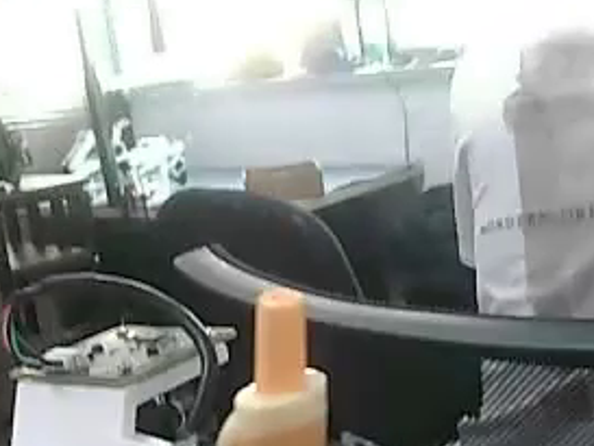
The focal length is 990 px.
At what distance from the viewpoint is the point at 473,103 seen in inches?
30.34

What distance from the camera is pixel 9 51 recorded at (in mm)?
3031

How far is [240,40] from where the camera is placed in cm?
289.6

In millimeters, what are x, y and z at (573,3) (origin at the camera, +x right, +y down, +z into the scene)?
(199, -157, 721)

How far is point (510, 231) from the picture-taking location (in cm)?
74.5

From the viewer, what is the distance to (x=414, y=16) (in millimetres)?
2571

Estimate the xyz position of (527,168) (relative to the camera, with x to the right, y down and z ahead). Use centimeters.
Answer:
(16.9, -4.0, 72.2)

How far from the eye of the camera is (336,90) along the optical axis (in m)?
2.61

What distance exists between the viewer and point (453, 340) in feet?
1.90

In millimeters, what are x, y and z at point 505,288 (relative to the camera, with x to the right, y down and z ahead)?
(162, 50, 758)

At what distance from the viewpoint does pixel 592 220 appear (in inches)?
27.16

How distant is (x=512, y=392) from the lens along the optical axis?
2.277 ft
